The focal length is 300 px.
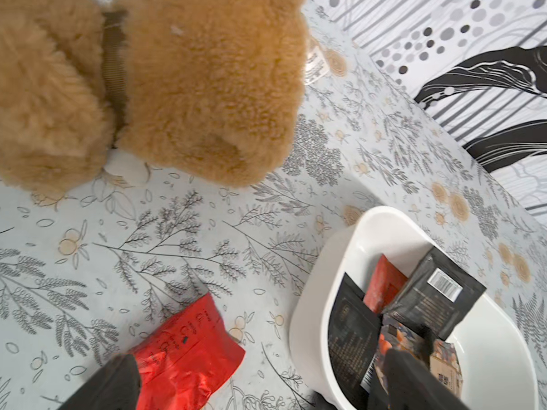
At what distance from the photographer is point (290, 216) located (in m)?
0.306

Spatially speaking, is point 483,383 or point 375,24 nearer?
point 483,383

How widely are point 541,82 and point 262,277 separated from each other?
0.443 m

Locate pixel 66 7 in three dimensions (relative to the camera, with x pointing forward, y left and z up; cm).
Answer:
(15.1, 10.9, 9.8)

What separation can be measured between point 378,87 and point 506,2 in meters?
0.158

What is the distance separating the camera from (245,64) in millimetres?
171

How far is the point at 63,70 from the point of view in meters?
0.130

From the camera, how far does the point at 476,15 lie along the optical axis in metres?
0.387

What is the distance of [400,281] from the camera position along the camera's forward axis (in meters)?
0.333

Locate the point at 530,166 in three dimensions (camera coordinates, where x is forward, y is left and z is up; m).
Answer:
(0.510, -0.404, 0.058)

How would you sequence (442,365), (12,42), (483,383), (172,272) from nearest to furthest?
1. (12,42)
2. (172,272)
3. (442,365)
4. (483,383)

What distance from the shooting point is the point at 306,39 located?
19.2cm

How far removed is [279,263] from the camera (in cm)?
28.6

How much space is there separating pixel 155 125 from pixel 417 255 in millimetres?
267

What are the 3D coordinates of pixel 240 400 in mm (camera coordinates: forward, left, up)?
(238, 26, -139)

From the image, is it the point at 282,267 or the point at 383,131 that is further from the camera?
the point at 383,131

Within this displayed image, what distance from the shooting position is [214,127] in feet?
0.657

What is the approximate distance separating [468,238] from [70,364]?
1.562ft

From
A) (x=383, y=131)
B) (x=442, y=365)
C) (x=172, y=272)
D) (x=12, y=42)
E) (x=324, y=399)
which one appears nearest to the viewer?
(x=12, y=42)

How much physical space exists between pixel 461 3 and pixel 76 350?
51.7 cm

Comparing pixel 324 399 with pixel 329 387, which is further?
pixel 324 399

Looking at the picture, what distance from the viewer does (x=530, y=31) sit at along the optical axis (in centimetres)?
38.2

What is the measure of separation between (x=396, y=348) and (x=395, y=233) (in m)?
0.096
